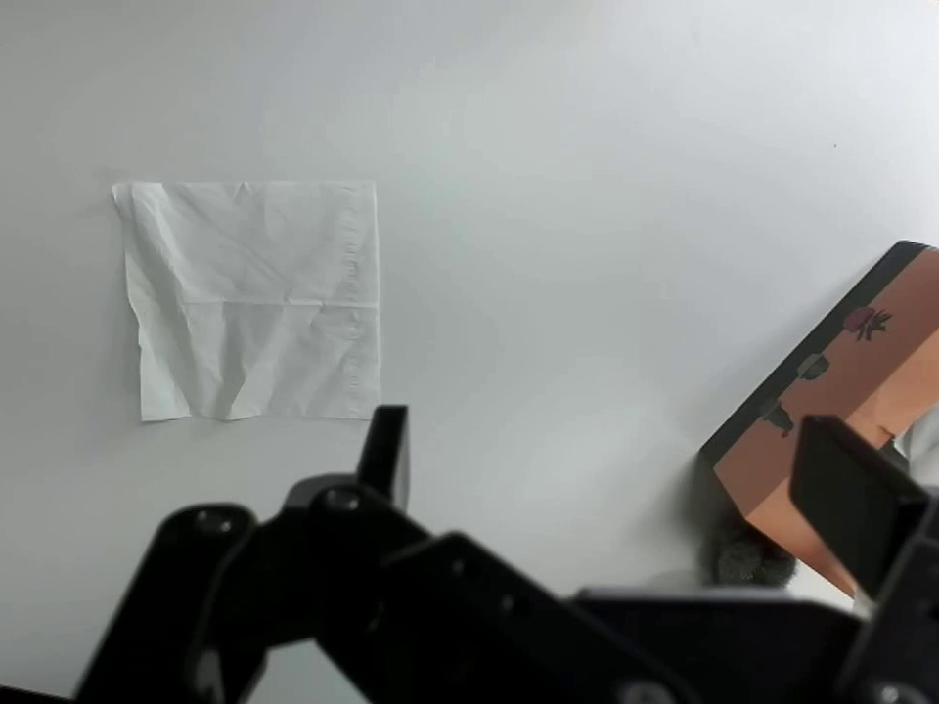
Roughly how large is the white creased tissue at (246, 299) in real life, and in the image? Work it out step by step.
Actual span ≈ 21.6 cm
Edge pixels: (128, 301), (378, 298)
Span in pixels = sqrt((378 - 128)^2 + (301 - 298)^2) = 250 px
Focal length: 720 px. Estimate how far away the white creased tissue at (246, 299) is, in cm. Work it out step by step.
Depth = focal length * actual span / span in pixels = 720 * 21.6 / 250 = 62.2 cm
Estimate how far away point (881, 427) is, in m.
0.498
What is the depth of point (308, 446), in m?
0.656
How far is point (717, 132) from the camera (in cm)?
56.4
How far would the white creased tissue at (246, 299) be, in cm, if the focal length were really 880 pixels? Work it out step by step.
Depth = focal length * actual span / span in pixels = 880 * 21.6 / 250 = 76.0 cm
